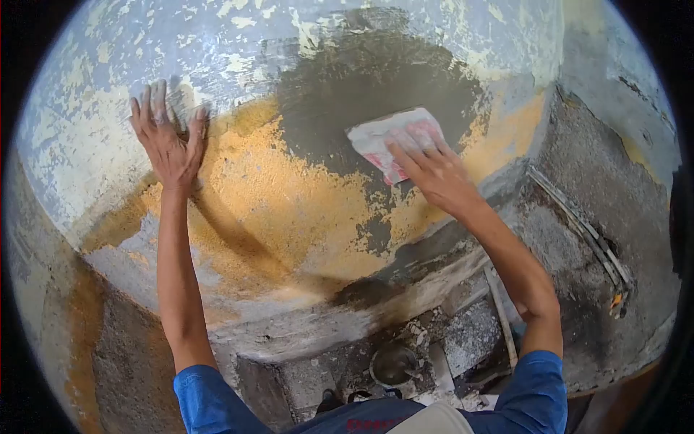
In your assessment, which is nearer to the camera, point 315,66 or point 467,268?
point 315,66

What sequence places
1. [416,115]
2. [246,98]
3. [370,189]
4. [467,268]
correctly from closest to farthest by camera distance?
[246,98]
[416,115]
[370,189]
[467,268]

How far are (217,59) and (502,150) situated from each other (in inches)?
30.20

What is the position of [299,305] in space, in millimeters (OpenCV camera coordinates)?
(-195, 332, 829)

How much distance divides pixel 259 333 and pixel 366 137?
89.3cm

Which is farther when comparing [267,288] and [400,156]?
[267,288]

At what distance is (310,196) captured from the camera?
1.543 feet

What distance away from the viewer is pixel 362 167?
1.511 ft

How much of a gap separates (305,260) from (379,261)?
269 mm

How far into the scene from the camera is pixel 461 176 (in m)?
0.308

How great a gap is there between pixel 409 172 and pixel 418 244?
52.0cm

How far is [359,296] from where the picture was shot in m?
0.861

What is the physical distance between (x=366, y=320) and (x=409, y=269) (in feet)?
1.213

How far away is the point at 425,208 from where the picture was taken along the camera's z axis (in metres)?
0.634

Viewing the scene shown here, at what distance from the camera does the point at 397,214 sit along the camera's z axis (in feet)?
1.990

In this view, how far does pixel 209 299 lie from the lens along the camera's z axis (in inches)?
24.06

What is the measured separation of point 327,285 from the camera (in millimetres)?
779

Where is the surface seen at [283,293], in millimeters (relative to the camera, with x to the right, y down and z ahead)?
(-225, 244, 715)

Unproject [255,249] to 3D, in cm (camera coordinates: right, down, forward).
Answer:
(-23.5, 7.0, 52.4)

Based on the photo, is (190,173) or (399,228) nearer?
(190,173)

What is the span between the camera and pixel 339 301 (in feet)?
2.803

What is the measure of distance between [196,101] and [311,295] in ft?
2.392

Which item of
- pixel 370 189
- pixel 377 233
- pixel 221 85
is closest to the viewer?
pixel 221 85
